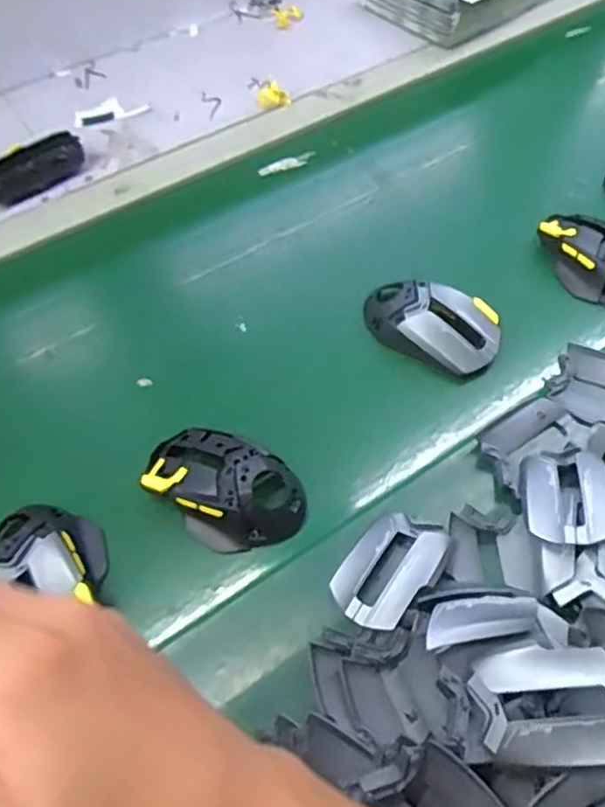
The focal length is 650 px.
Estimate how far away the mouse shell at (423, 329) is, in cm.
54.4
